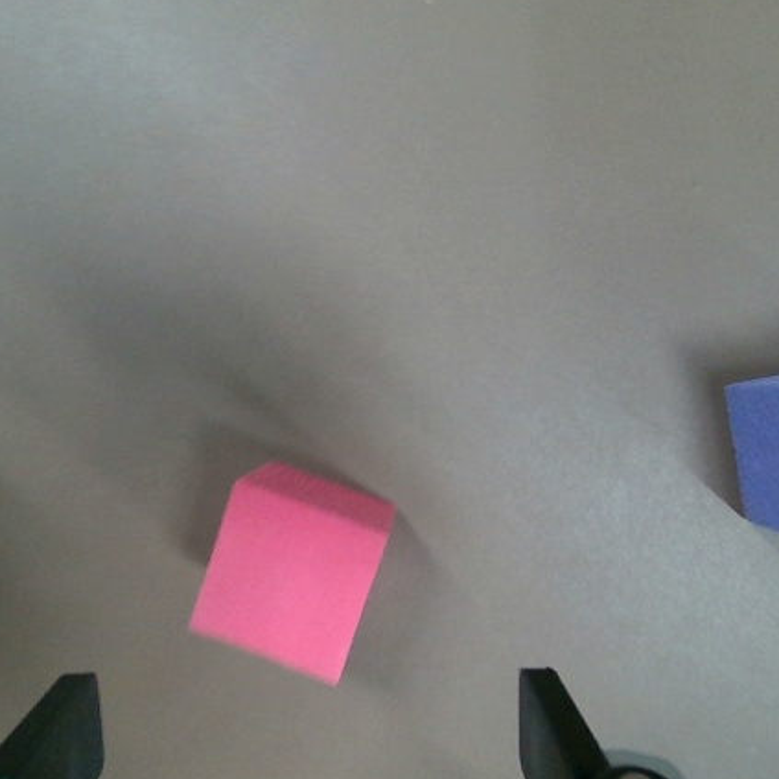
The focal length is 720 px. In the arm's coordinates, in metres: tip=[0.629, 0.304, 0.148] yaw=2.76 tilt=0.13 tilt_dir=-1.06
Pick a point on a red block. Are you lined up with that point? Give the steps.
Red block: at (293, 571)
Spot straight below the gripper: (350, 575)
Error right in the picture ≈ -0.020 m
Error up in the picture ≈ 0.001 m
Picture right, in the arm's axes = (cos(yaw), sin(yaw)) = (cos(2.76), sin(2.76)) = (-0.928, 0.372)
Picture up, in the arm's axes = (-sin(yaw), cos(yaw)) = (-0.372, -0.928)
Move = error right × picture right + error up × picture up = -0.020 × (-0.928, 0.372) + 0.001 × (-0.372, -0.928) = (0.018, -0.008) m
Target = tip + move = (0.629, 0.304) + (0.018, -0.008) = (0.647, 0.296) m
Length of the move = √(0.018² + (-0.008)²) = 0.01970 m
Lined up (within 0.02 m)? 0.01970 < 0.02, so yes
